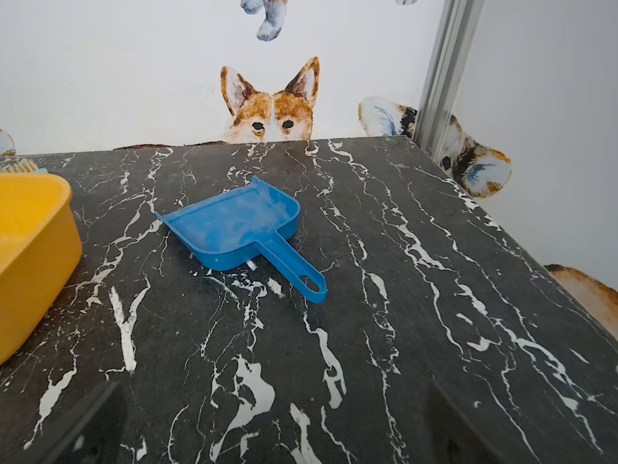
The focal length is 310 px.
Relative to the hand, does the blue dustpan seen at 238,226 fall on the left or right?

Left

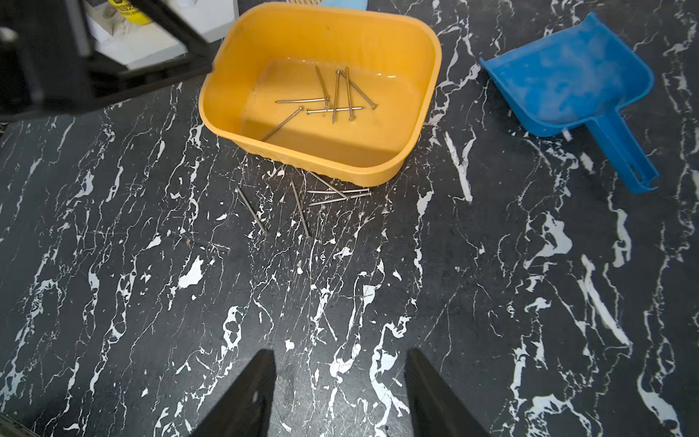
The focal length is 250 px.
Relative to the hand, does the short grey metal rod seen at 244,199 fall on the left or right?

Left

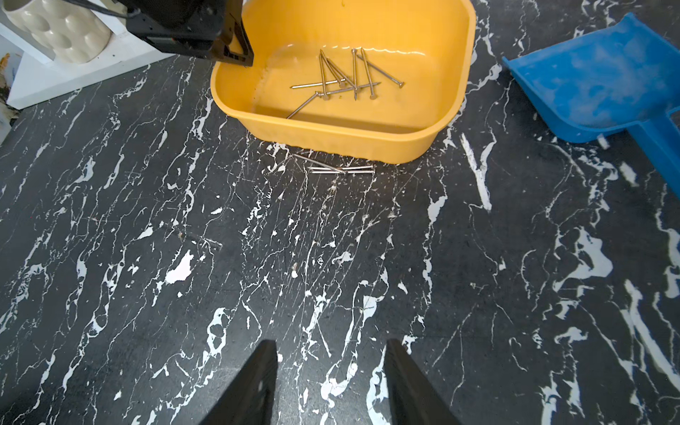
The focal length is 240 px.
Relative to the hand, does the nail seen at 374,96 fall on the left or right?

Right

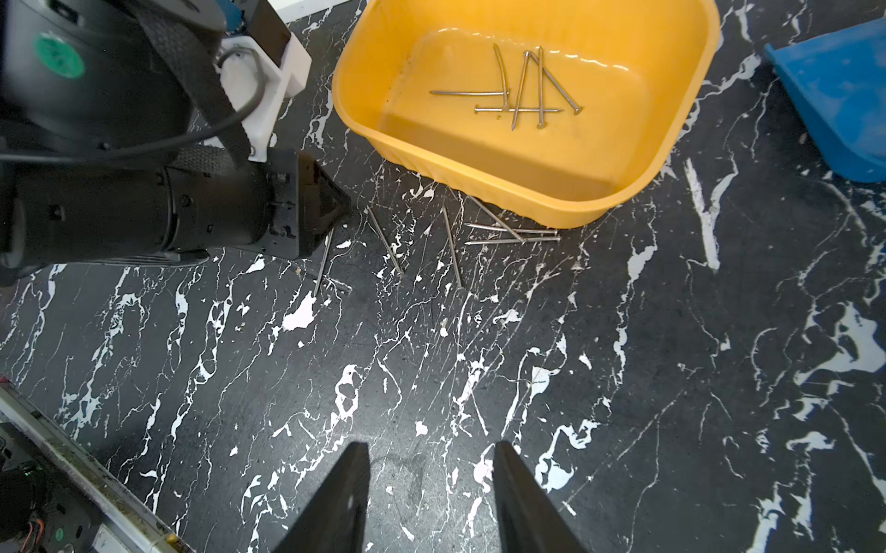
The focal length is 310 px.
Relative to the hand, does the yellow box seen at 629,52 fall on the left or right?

Right

